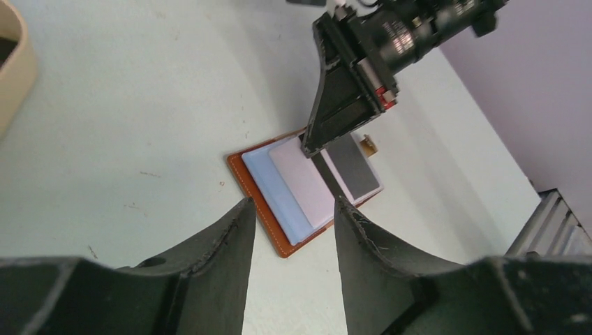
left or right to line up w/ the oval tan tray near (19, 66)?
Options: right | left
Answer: left
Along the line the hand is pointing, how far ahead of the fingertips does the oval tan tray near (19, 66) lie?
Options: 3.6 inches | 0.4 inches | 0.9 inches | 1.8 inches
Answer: 3.6 inches
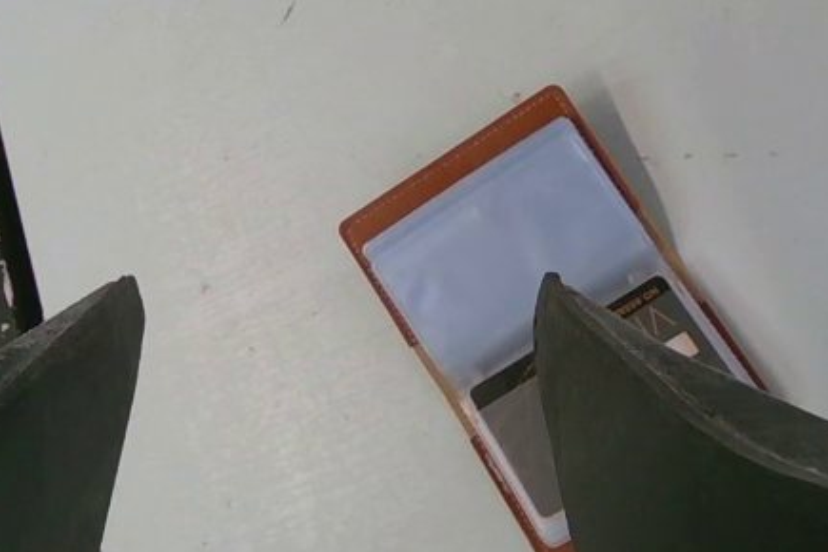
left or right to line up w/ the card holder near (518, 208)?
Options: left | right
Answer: right
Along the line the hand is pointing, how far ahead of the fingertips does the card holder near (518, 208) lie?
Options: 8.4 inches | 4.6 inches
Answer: 4.6 inches
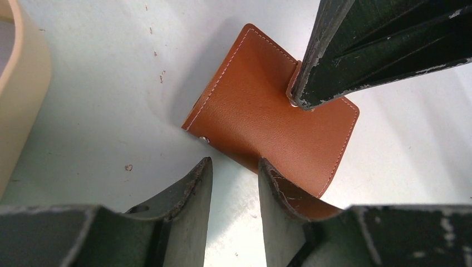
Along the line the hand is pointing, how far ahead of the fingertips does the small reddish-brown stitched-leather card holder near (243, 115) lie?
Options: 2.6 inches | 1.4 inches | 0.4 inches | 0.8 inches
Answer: 0.8 inches
